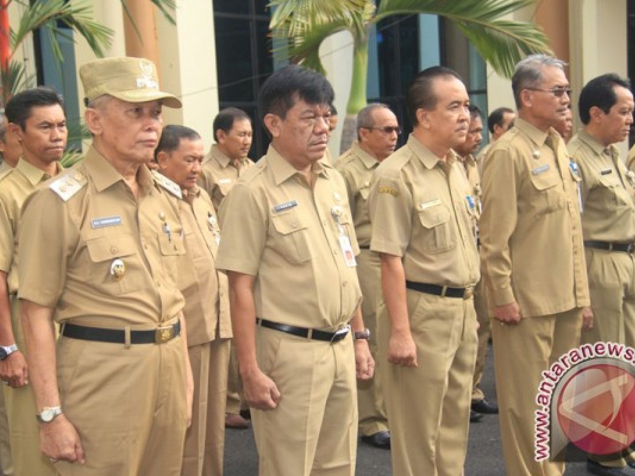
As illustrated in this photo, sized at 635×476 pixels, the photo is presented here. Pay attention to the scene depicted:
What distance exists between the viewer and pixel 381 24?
49.8ft

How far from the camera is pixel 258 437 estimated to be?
350 centimetres

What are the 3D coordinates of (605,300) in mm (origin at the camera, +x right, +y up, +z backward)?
(1566, -338, -5093)

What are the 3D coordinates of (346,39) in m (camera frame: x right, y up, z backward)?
(0.39, 2.70, -12.74)

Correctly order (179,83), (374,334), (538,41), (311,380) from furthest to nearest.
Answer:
(179,83) > (538,41) > (374,334) > (311,380)

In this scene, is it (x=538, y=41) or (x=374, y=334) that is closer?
(x=374, y=334)

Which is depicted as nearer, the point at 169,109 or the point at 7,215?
the point at 7,215

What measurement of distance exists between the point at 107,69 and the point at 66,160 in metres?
4.02

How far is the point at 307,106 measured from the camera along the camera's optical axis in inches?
137

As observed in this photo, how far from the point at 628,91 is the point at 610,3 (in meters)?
8.98

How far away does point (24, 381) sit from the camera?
4.06 meters

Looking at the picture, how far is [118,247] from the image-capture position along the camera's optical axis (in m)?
3.03

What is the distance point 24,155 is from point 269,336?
1.76 meters

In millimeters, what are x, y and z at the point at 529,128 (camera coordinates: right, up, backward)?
(1060, 549, -4686)

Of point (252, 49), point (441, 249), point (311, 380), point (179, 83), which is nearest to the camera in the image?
point (311, 380)

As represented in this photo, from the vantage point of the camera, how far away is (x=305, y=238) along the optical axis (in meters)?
3.45

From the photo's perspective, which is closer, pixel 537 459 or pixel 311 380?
pixel 311 380

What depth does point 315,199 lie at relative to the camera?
11.7ft

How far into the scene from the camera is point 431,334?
4.13m

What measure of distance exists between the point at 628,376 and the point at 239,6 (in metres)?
9.15

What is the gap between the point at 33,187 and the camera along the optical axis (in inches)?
174

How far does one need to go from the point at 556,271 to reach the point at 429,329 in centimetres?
84

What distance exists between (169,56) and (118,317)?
768 cm
